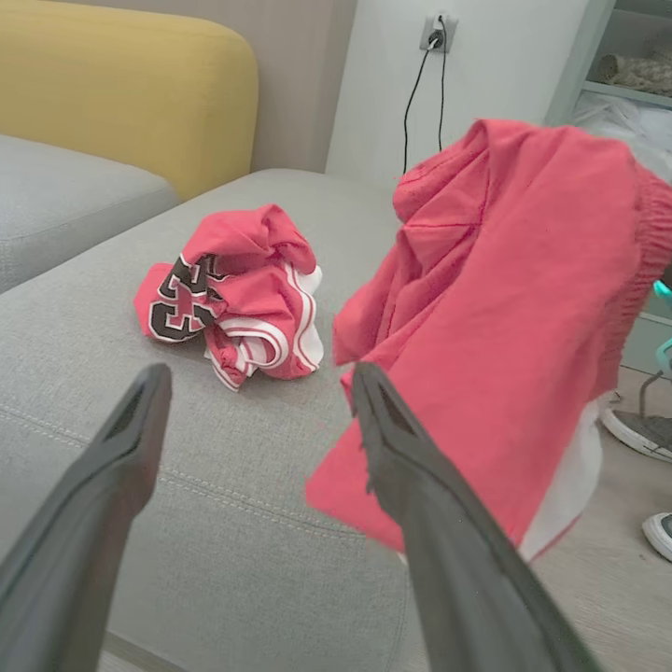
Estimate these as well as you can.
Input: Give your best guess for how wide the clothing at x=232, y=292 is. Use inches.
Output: 7.4 inches
